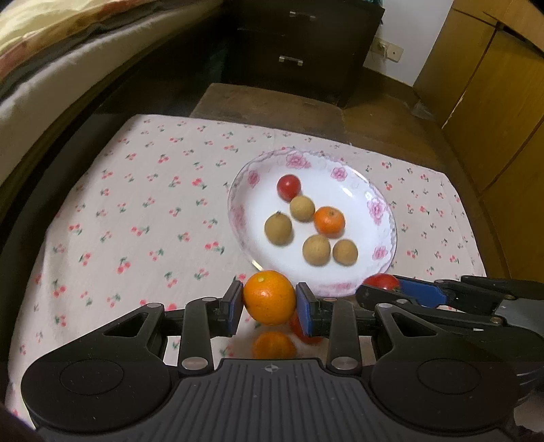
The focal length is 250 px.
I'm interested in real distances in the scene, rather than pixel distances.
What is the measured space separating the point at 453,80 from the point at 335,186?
1.089 m

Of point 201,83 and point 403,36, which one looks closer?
point 201,83

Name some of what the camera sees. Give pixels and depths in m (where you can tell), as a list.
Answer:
- red fruit (299,328)
- held orange (269,296): 0.140 m

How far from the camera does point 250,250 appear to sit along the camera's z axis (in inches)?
8.93

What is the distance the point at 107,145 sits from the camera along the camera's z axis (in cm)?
29.9

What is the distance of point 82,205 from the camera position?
0.238 metres

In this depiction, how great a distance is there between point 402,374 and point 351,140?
0.941 metres

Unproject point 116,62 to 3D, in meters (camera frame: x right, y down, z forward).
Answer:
(-0.234, -0.252, 0.268)

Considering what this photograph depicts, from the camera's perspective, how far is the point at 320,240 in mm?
242

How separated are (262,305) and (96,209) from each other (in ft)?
0.747

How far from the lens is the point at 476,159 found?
0.705 m

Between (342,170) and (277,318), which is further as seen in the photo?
(342,170)

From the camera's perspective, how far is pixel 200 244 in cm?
24.8

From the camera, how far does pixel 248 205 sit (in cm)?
26.7

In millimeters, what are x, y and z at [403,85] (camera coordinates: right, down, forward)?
(763, -833, 1149)

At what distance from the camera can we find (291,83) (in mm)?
923

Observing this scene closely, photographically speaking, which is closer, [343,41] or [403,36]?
[343,41]

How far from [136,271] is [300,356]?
173mm
